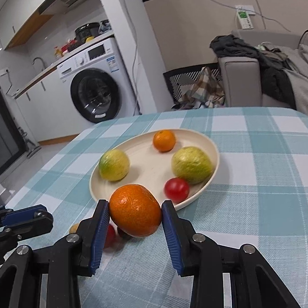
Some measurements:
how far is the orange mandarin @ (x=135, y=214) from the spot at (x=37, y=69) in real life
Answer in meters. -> 3.275 meters
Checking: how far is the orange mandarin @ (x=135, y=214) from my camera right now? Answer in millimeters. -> 113 millimeters
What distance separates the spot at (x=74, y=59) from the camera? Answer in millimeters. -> 1148 millimeters
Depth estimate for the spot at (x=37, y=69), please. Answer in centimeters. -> 222.6 centimeters
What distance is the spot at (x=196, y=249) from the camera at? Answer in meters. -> 0.073 meters
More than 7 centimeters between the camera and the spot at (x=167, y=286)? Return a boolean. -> true
